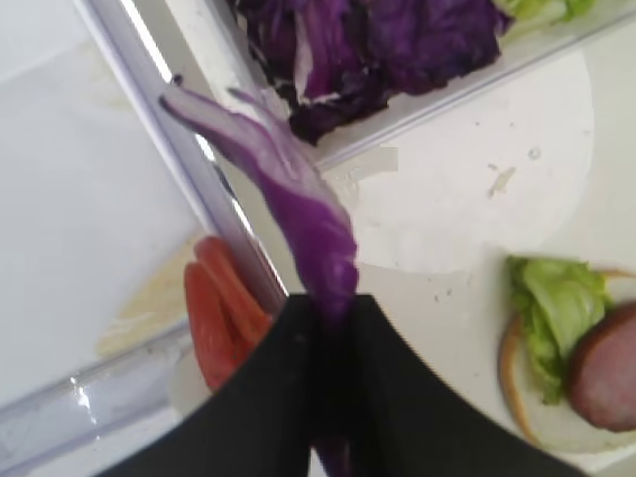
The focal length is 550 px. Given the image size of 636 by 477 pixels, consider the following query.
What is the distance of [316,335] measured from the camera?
108 mm

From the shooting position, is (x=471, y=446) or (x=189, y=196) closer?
(x=471, y=446)

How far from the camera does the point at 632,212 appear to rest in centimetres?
25.1

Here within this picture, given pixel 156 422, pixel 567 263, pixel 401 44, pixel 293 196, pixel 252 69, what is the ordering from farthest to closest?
pixel 156 422, pixel 567 263, pixel 252 69, pixel 401 44, pixel 293 196

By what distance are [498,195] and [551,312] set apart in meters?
0.054

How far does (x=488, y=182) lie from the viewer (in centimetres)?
24.4

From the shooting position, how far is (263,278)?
0.249m

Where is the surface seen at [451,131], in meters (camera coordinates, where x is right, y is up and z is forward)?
(0.058, 0.046, 0.237)

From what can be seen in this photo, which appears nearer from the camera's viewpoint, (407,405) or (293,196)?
(407,405)

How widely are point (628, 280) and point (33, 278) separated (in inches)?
10.38

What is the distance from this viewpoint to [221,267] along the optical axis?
0.649 ft

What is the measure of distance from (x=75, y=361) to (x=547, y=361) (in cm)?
21.2

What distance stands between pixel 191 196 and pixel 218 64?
0.058 metres

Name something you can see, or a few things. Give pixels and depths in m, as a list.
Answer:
- purple cabbage strip (293, 183): 0.108 m

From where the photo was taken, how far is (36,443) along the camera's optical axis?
0.884 feet

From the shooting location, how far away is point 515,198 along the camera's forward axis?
246 mm

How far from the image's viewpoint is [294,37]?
0.194m

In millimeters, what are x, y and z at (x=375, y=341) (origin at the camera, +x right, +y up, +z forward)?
(10, -17, 94)
